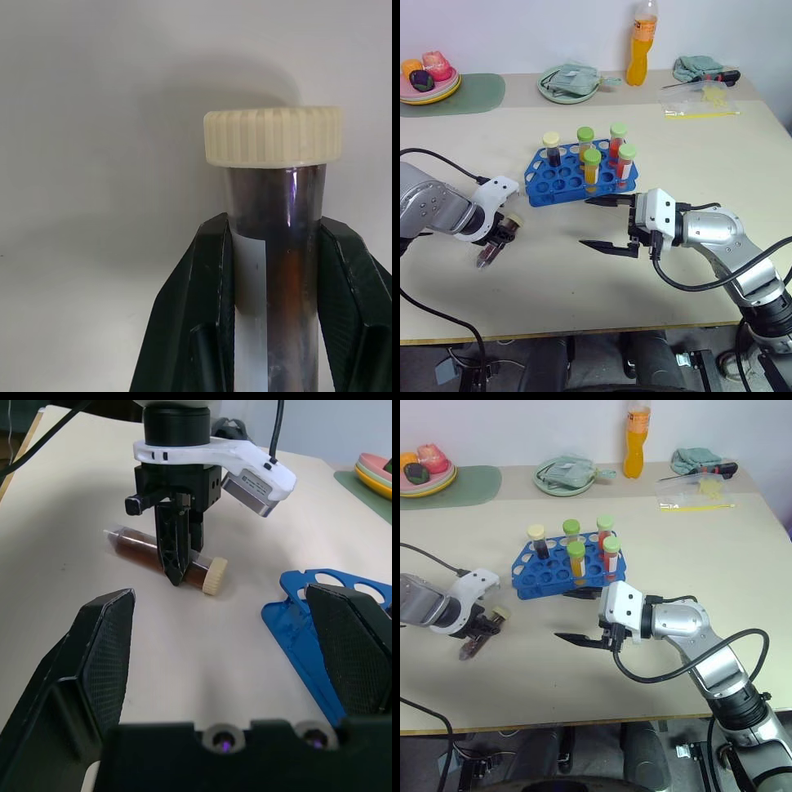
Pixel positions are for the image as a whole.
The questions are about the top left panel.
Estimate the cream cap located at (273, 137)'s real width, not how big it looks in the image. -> About 0.5 inches, judging by the image.
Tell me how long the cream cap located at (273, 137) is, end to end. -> About 1.3 inches, I think.
